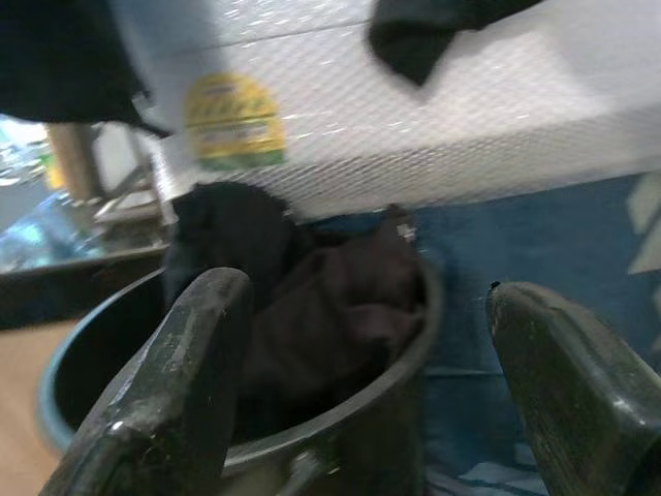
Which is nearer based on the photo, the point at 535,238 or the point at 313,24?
the point at 313,24

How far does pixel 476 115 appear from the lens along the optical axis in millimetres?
377

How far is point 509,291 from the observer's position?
92 mm

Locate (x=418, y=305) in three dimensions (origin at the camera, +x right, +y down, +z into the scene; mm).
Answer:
(59, 39, 291)

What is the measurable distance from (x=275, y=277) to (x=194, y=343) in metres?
0.302

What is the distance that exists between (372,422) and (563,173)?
0.340m

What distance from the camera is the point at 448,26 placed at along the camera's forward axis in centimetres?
30.3

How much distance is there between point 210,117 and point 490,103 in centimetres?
25.1

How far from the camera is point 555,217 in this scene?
1.496 ft

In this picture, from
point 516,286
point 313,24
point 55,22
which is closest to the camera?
point 516,286

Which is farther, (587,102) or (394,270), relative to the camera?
(587,102)

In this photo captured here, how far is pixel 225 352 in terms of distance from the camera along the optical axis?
7.6cm

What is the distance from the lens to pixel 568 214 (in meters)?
0.457

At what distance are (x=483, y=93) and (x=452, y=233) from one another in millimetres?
145

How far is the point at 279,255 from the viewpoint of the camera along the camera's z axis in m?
0.366

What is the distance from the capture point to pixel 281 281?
36.7cm

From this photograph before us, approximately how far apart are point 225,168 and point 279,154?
0.055m

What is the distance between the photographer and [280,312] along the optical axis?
34.4 cm

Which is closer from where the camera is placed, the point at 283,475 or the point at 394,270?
the point at 283,475

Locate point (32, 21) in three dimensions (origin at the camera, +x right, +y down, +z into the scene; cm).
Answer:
(-15.2, -11.6, 21.0)

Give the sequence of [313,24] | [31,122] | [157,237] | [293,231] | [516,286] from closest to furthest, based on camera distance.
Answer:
[516,286] → [31,122] → [313,24] → [293,231] → [157,237]

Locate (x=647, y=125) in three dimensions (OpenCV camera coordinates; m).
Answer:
(0.314, -0.125, 0.413)
